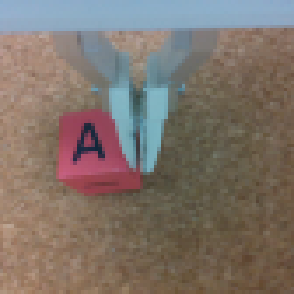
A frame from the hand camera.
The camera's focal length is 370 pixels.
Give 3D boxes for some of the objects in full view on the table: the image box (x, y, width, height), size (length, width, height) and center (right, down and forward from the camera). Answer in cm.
- red cube: [56, 108, 88, 88], [4.7, 3.8, 5.1], [-2.9, 0.4, 19.2] cm

